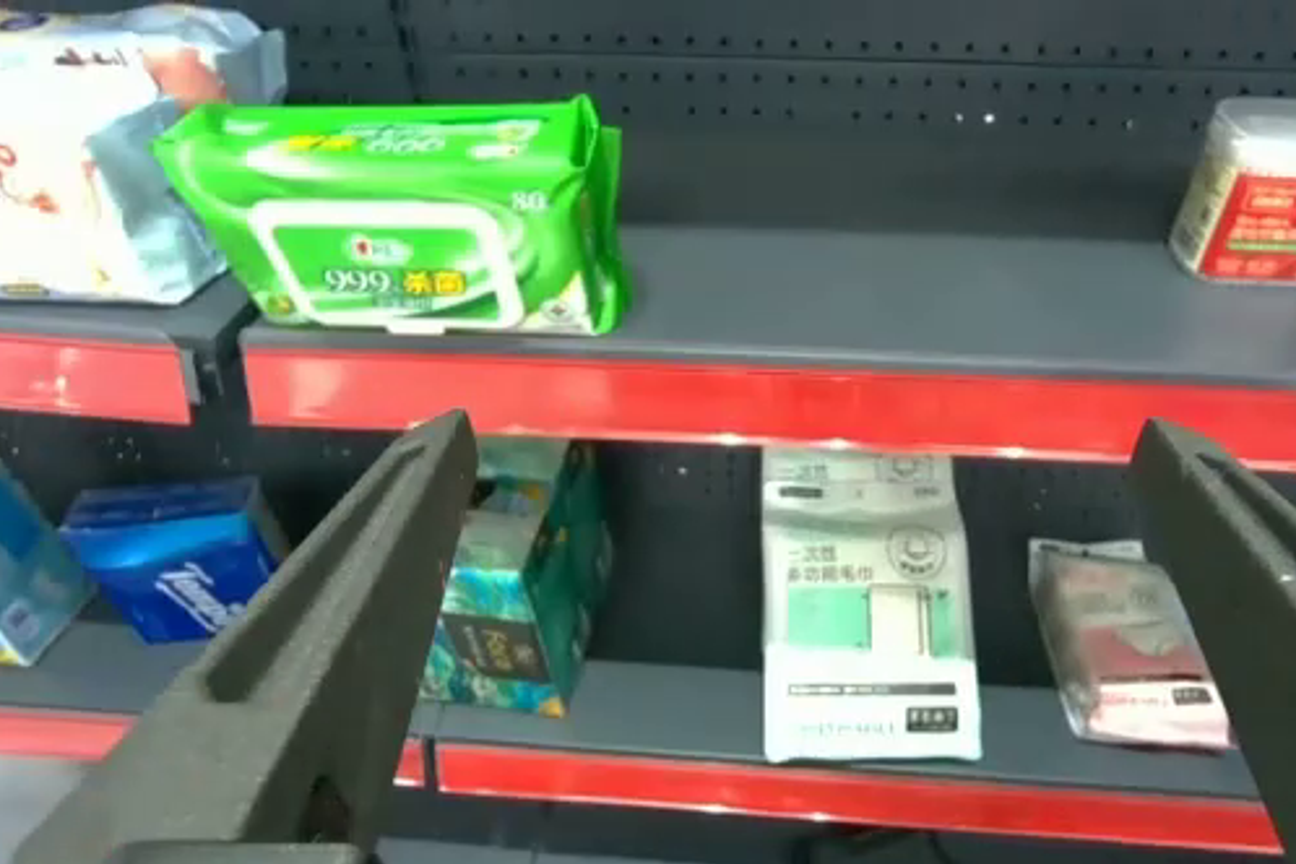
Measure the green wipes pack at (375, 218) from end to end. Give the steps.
True size ≈ 19.4 cm
Edge pixels: (203, 222), (611, 214)
Size in pixels = sqrt((611 - 203)^2 + (222 - 214)^2) = 408 px
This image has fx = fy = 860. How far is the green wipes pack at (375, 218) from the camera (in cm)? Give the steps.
Depth = focal length * true size / size in pixels = 860 * 19.4 / 408 = 40.9 cm
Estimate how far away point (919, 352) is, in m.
0.42
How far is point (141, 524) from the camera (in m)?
0.76
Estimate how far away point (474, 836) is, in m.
1.09
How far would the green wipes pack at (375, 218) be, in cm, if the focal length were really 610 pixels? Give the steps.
Depth = focal length * true size / size in pixels = 610 * 19.4 / 408 = 29.0 cm
